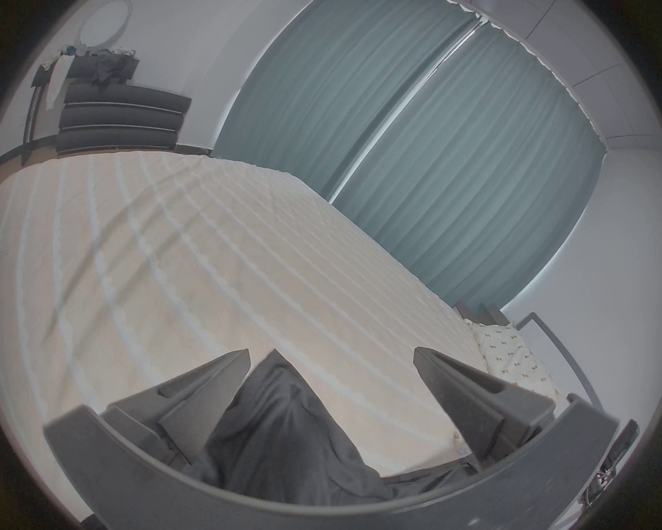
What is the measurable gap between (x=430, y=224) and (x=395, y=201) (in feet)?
1.050

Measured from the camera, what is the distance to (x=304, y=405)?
0.186 m

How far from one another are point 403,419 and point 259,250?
0.441 m

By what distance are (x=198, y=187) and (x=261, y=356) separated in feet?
1.496

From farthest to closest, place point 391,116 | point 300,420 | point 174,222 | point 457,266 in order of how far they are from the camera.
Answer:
point 457,266, point 391,116, point 174,222, point 300,420

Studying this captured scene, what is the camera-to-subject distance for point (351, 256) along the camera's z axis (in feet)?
2.164

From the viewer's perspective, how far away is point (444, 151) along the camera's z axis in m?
1.034

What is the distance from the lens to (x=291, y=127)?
1327 mm

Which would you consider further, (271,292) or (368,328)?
(368,328)

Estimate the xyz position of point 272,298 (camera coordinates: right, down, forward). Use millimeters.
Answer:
(-99, 59, 302)

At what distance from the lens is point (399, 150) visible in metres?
1.145

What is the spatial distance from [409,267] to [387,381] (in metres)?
1.247

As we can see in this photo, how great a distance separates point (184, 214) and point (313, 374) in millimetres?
385

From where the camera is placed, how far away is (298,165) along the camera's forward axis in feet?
4.687

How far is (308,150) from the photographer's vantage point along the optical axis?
136.0 centimetres

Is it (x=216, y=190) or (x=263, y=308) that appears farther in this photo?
(x=216, y=190)

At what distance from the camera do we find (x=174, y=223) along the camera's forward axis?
0.878 ft

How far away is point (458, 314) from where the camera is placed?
1.282m

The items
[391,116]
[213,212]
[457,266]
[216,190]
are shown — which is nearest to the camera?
[213,212]

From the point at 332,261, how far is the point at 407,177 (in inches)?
42.51

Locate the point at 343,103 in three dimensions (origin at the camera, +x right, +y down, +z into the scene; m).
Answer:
(0.112, -1.290, 1.131)

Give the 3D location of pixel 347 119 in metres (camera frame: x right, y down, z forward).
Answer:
(0.138, -1.144, 1.174)

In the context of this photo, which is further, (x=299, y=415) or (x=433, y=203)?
(x=433, y=203)
